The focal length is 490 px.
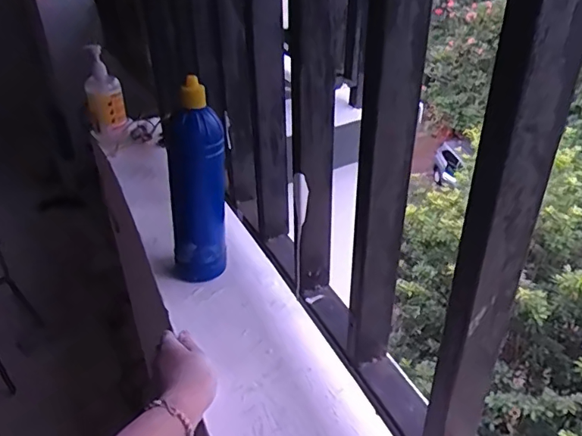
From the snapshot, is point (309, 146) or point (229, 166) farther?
point (229, 166)

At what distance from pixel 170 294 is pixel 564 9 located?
57.7 cm

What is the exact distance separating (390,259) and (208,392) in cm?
24.6

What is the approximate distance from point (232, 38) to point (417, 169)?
0.989 ft

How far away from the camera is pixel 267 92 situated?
0.557 metres

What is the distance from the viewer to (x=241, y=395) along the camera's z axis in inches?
20.63

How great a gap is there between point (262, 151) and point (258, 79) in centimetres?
8.5

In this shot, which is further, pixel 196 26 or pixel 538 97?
pixel 196 26

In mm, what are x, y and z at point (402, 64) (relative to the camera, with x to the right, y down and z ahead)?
(72, -100, 318)

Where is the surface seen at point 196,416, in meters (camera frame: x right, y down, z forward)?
(-0.094, 0.198, 0.487)

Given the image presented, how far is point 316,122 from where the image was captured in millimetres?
454

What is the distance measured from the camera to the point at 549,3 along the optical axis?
7.80 inches

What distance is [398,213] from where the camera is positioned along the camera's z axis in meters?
0.384

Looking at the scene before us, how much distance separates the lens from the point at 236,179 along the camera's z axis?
72.1 cm

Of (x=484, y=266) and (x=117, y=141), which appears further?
(x=117, y=141)

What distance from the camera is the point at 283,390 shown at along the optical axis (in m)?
0.536

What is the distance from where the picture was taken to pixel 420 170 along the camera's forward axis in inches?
21.44

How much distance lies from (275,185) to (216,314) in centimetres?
18.6

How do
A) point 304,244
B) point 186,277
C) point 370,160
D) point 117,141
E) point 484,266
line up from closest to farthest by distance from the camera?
point 484,266
point 370,160
point 304,244
point 186,277
point 117,141

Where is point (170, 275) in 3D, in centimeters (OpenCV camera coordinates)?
(-17.2, 8.3, 69.8)

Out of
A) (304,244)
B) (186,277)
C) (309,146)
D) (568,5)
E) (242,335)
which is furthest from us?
(186,277)

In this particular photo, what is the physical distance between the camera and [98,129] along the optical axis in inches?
45.00

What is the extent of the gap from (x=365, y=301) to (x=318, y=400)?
0.531 feet
